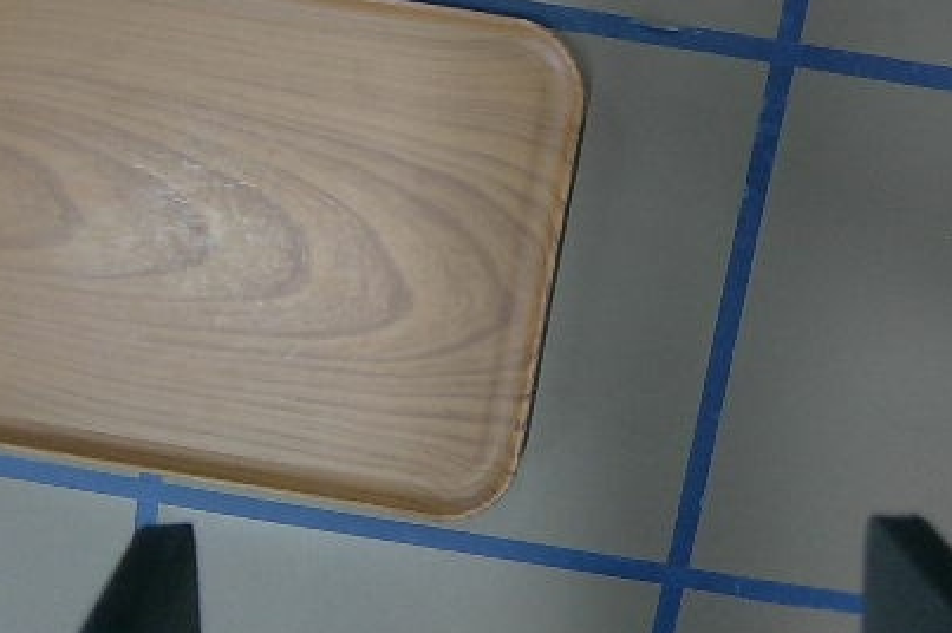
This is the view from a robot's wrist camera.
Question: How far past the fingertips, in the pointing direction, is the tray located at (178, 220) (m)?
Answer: ~0.318 metres

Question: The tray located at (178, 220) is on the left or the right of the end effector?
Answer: Left

